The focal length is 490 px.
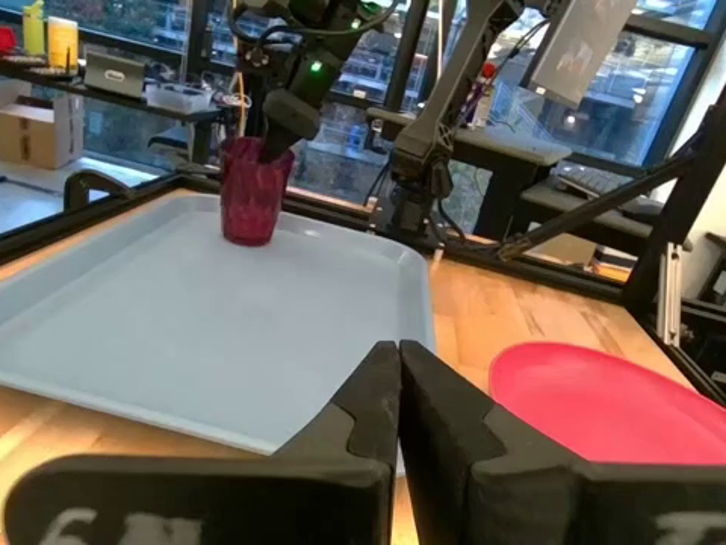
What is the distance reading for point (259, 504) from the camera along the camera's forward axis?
0.035 metres

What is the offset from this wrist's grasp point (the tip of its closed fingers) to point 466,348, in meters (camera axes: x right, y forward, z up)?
(0.104, 0.420, -0.062)

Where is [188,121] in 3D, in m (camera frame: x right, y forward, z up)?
(-0.718, 1.986, 0.617)

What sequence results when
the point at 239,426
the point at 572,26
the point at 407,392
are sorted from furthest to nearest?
the point at 572,26
the point at 239,426
the point at 407,392

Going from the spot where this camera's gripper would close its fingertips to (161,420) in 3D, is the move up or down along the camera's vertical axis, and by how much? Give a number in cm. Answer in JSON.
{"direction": "down", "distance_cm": 6.9}

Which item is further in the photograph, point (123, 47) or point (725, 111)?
point (123, 47)

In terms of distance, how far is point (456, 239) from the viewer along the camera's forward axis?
2.657ft

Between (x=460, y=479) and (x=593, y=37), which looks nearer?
(x=460, y=479)

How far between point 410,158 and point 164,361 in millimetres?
464

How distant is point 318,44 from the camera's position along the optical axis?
0.534 meters

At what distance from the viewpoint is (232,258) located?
0.580m

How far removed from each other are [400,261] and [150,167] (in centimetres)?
303.3

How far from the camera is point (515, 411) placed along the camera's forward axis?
0.420m

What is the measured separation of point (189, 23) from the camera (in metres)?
3.130

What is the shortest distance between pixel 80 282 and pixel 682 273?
2.659ft

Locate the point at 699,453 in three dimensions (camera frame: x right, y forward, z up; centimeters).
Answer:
(29.1, 42.6, -15.7)

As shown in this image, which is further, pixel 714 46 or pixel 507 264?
pixel 714 46

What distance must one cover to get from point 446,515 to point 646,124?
12.686 ft

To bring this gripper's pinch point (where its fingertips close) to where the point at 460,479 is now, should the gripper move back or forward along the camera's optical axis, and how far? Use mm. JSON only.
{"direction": "back", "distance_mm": 48}

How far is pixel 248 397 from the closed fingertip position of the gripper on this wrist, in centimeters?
28.0

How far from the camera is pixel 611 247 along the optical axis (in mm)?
1038

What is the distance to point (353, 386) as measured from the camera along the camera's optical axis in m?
0.079

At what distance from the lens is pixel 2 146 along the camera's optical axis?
2921mm

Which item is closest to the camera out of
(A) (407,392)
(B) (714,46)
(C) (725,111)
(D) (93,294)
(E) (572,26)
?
(A) (407,392)

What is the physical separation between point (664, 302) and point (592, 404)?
34.7 centimetres

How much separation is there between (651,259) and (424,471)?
0.807 meters

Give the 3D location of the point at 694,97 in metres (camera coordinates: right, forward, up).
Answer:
(2.015, 3.013, 1.061)
